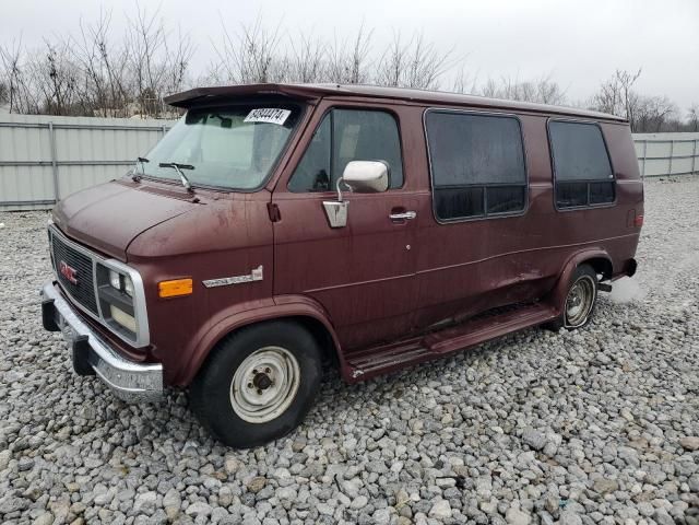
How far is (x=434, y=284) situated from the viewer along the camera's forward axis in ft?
13.6

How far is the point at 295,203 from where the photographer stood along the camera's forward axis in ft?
11.0

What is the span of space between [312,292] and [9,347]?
10.3ft

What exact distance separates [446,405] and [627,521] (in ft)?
4.67

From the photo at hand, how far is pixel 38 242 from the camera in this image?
956 centimetres

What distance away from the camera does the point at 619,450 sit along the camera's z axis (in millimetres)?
3543

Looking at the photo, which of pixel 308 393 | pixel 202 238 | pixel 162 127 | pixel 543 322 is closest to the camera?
pixel 202 238

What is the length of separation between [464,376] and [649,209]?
14.4 m

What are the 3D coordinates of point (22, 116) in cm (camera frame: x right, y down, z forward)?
(-705, -314, 1190)

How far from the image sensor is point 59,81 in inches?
573

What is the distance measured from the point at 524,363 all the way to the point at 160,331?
127 inches

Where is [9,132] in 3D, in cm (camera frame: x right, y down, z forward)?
(-731, -278, 1185)

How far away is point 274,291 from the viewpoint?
10.9 ft

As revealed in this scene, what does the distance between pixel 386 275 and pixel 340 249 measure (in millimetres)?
455

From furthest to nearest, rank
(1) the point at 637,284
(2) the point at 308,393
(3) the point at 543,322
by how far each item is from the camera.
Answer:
(1) the point at 637,284
(3) the point at 543,322
(2) the point at 308,393

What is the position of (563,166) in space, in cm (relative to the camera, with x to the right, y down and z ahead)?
(200, -90, 518)

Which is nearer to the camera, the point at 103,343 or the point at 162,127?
the point at 103,343

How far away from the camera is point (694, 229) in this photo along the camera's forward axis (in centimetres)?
1280

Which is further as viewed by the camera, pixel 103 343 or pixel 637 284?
pixel 637 284

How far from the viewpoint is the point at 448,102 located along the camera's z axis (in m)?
4.18

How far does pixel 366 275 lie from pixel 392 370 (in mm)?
729

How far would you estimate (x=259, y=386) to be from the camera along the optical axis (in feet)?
11.3

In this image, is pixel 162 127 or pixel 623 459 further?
pixel 162 127
